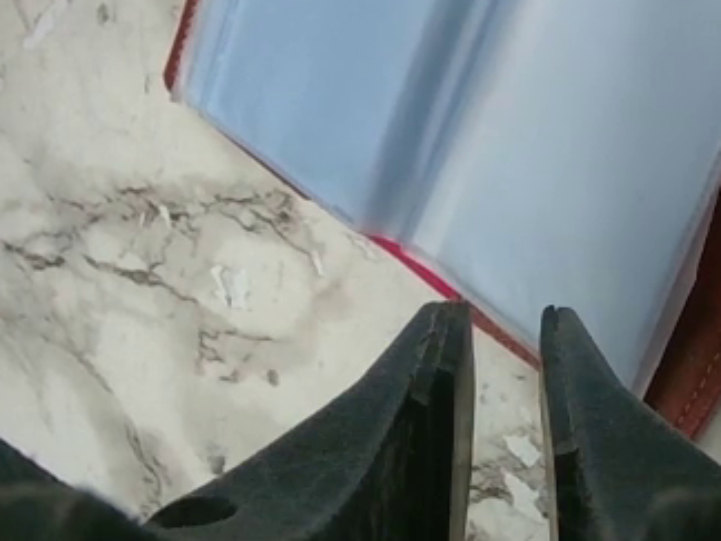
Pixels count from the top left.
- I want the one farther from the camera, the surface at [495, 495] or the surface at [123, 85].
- It's the surface at [123, 85].
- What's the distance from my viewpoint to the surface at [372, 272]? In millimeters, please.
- 228 mm.
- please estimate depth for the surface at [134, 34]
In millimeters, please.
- About 268 mm.
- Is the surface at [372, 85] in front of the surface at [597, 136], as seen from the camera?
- no
